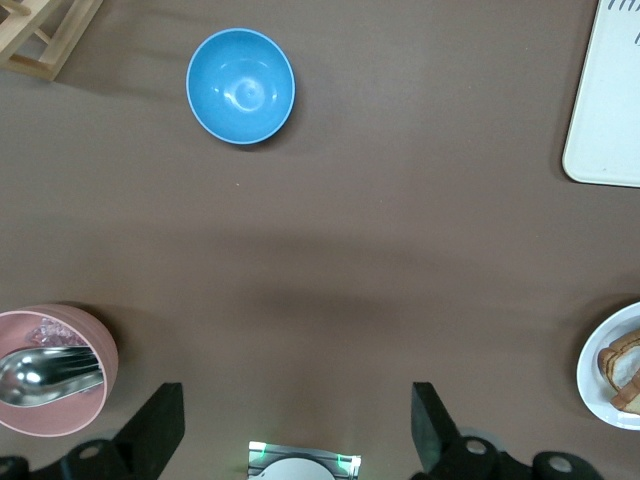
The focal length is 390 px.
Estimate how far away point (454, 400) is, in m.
0.635
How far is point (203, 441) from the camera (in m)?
0.664
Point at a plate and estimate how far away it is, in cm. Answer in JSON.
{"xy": [596, 392], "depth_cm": 60.4}
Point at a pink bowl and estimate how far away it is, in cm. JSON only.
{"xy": [65, 415], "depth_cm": 58.7}
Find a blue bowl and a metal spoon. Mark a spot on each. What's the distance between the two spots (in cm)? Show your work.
Blue bowl: at (241, 84), depth ≈ 51.3 cm
Metal spoon: at (38, 375), depth ≈ 56.4 cm
Gap in the image plane ≈ 51.0 cm
Depth gap = 56.4 − 51.3 = 5.1 cm
Total distance = √(gap in the image plane² + depth gap²) = √(51.0² + 5.1²) = 51.3 cm
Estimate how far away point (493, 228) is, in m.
0.564
